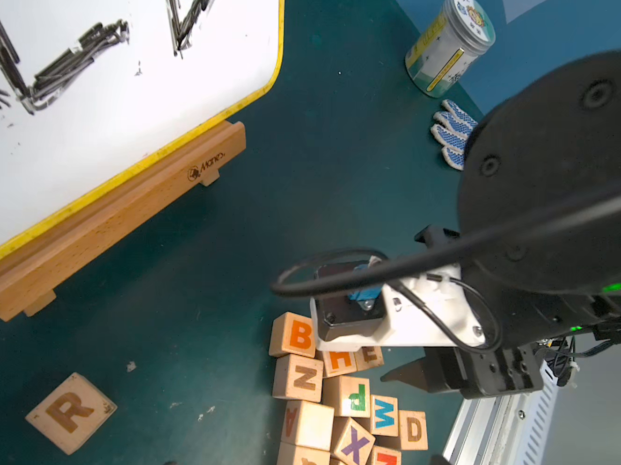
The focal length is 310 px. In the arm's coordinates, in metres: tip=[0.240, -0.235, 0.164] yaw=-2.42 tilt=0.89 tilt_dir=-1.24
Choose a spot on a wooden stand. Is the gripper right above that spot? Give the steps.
Wooden stand: at (111, 221)
Going straight down, the gripper lands at: (211, 423)
Offset right in the image ≈ -0.076 m
Offset up in the image ≈ 0.106 m
Image right, in the arm's axes = (cos(yaw), sin(yaw)) = (cos(-2.42), sin(-2.42)) = (-0.751, -0.661)
Image up, in the arm's axes = (-sin(yaw), cos(yaw)) = (0.661, -0.751)
Move = offset right × image right + offset up × image up = -0.076 × (-0.751, -0.661) + 0.106 × (0.661, -0.751) = (0.127, -0.029) m
New position = tip + move = (0.240, -0.235) + (0.127, -0.029) = (0.367, -0.264) m
Distance to move = √(0.127² + (-0.029)²) = 0.130 m
Lined up (within 0.02 m)? 0.130 ≥ 0.02, so no
